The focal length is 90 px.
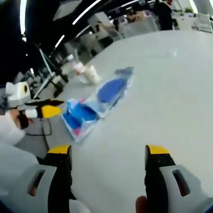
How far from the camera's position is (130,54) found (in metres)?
0.466

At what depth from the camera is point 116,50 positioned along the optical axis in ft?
2.171

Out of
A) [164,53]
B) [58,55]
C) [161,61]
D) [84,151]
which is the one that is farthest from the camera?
[58,55]

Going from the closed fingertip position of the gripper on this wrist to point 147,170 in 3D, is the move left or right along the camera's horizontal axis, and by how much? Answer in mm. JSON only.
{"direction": "right", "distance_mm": 32}

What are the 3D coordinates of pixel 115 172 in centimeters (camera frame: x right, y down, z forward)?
(1.9, 13.2, 15.6)

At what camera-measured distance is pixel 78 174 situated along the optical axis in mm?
184

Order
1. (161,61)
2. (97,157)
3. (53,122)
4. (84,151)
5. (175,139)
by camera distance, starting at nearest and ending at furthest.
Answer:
(175,139), (97,157), (84,151), (161,61), (53,122)

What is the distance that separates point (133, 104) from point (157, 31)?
0.961 meters

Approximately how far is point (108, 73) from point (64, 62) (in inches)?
178.84

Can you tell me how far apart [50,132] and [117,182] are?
37.2 cm

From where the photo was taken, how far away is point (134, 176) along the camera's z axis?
5.22 inches

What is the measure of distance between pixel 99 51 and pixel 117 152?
4.398 meters

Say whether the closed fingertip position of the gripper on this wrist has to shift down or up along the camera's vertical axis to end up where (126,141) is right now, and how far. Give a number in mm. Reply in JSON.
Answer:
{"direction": "down", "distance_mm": 23}

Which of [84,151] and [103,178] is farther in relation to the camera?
[84,151]

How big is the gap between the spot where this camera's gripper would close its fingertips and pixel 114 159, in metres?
0.076

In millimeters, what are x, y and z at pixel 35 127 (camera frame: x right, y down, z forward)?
(-449, 139, 459)

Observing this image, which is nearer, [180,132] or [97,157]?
[180,132]

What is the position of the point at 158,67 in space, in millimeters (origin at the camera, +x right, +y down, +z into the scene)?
(188, -139, 281)

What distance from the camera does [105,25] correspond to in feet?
7.781

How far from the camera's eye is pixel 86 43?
3.646 m

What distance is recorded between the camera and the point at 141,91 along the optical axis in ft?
0.845

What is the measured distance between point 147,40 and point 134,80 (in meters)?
0.490

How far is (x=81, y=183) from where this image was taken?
163 millimetres

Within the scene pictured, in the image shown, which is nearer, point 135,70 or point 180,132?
point 180,132

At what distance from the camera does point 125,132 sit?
0.206m

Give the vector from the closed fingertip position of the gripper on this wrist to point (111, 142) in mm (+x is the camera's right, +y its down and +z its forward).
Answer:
(1, 31, 78)

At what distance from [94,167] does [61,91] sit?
24.64 inches
